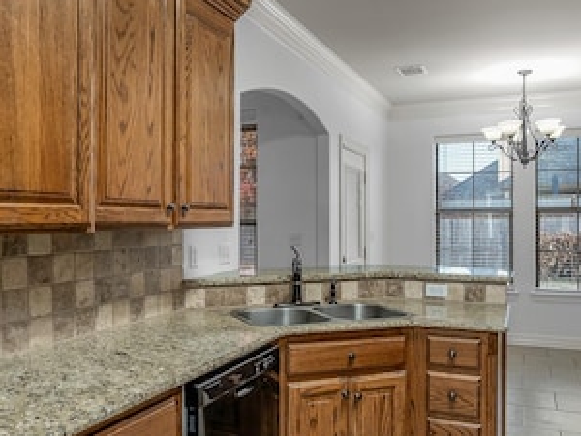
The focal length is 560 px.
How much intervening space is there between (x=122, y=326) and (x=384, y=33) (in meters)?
3.03

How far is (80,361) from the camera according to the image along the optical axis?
69.8 inches

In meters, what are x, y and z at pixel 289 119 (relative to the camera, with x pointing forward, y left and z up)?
(5.12, 0.02, 0.89)

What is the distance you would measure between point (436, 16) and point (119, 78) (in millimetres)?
2730

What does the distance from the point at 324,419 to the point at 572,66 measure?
4.35 metres

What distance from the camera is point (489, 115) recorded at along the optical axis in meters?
6.46

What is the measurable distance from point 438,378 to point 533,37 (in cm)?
305

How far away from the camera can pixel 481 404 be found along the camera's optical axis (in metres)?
2.46

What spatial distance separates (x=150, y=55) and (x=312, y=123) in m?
2.89

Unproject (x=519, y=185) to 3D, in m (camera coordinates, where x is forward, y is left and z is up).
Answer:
(6.35, -2.55, 0.36)

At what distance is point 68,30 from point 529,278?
5851 millimetres

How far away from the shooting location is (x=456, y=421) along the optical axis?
8.18ft

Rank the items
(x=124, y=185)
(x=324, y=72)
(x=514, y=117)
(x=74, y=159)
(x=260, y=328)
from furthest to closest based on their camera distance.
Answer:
1. (x=514, y=117)
2. (x=324, y=72)
3. (x=260, y=328)
4. (x=124, y=185)
5. (x=74, y=159)

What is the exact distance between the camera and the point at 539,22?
404cm

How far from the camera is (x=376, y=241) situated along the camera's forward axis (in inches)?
256

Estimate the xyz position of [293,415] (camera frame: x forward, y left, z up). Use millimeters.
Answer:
(2331, -8, -824)

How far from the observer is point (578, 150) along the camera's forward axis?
621 cm

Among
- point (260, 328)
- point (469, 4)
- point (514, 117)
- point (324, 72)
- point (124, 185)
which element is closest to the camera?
point (124, 185)

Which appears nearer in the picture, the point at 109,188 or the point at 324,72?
the point at 109,188

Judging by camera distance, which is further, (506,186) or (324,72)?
(506,186)

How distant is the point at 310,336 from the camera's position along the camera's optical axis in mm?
2356

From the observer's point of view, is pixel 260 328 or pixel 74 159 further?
pixel 260 328

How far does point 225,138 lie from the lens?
258 centimetres
